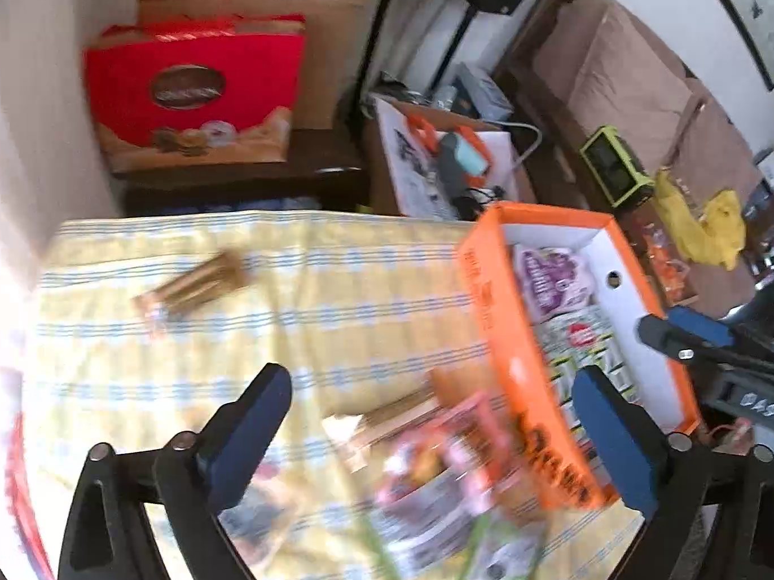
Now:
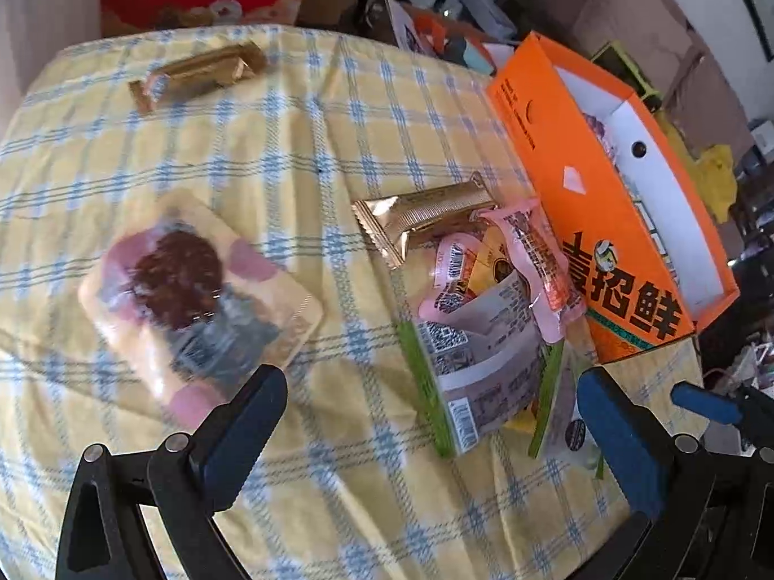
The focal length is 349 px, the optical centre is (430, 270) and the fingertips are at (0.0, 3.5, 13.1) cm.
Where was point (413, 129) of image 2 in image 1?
[379, 326]
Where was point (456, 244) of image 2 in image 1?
[407, 443]
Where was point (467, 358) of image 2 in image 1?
[406, 534]
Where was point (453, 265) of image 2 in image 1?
[403, 461]
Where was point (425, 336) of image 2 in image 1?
[376, 522]
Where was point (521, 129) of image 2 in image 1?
[482, 305]
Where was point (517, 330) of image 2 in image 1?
[447, 512]
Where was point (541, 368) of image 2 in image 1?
[469, 530]
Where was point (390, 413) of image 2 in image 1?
[357, 557]
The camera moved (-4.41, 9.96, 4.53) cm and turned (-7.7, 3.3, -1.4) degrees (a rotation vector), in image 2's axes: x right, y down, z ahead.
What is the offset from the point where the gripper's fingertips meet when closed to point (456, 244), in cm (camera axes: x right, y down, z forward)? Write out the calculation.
Match in image 1: (407, 443)
Lens distortion: too large to triangulate
Depth: about 18.2 cm
Right of the camera = (x - centre x) * depth / focal length = (456 - 430) * 18.2 / 349 = 1.4 cm
Down from the camera = (y - centre y) * depth / focal length = (244 - 270) * 18.2 / 349 = -1.4 cm
Offset = (right, down, depth) - fingertips = (1.4, -1.4, 18.2) - (0.0, 3.5, 13.1) = (1.4, -4.9, 5.1) cm
Is that point where the fingertips would close? no
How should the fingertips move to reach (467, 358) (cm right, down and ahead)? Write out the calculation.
Match in image 1: (406, 534)
Lens distortion: too large to triangulate
Depth: about 13.8 cm
Right of the camera = (x - centre x) * depth / focal length = (467 - 430) * 13.8 / 349 = 1.5 cm
Down from the camera = (y - centre y) * depth / focal length = (358 - 270) * 13.8 / 349 = 3.5 cm
Offset = (right, down, depth) - fingertips = (1.5, 3.5, 13.8) - (0.0, 3.5, 13.1) = (1.5, 0.0, 0.7) cm
Is that point where the fingertips would close? maybe
